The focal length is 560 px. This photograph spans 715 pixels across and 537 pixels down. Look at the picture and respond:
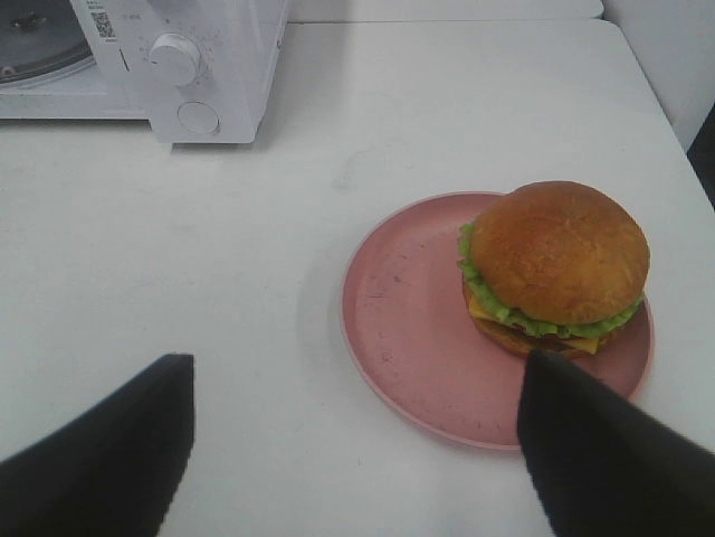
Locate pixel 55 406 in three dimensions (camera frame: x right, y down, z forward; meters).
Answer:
(-0.203, 0.107, 0.379)

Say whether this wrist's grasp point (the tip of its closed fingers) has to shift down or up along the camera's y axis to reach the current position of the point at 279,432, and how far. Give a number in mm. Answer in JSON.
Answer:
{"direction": "down", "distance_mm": 88}

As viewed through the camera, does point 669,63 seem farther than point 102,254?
Yes

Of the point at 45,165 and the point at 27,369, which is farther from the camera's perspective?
the point at 45,165

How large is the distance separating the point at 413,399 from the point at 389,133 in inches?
11.07

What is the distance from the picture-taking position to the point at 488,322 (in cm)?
36.4

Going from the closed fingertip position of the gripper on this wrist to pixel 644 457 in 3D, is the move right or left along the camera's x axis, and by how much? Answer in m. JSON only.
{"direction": "right", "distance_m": 0.039}

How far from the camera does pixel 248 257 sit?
1.493 ft

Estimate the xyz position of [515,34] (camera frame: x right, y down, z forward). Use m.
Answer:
(0.185, -0.250, 0.658)

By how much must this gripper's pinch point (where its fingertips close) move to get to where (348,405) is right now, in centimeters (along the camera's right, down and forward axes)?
(-0.6, 7.4, 25.1)

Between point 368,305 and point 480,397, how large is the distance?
0.102 meters

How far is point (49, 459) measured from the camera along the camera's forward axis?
0.077m

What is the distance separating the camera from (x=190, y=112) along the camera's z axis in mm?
497

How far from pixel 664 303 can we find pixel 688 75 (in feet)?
0.846

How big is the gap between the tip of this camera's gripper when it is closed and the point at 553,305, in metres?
0.235

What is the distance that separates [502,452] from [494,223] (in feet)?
0.465

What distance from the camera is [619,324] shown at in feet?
1.107

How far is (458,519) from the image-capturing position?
325 millimetres

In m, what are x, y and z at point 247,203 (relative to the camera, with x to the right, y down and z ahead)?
(-0.098, -0.040, 0.496)

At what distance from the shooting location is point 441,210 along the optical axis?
451 millimetres

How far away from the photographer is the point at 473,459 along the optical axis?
0.347 metres

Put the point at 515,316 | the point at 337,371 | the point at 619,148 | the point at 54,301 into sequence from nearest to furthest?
the point at 515,316
the point at 337,371
the point at 54,301
the point at 619,148

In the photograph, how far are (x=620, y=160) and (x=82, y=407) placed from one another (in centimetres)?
48.6

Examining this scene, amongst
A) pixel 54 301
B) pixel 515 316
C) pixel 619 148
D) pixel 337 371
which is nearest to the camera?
pixel 515 316

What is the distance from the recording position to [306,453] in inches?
13.86

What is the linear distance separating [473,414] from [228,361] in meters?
0.171

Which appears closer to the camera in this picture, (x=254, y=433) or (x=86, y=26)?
(x=254, y=433)
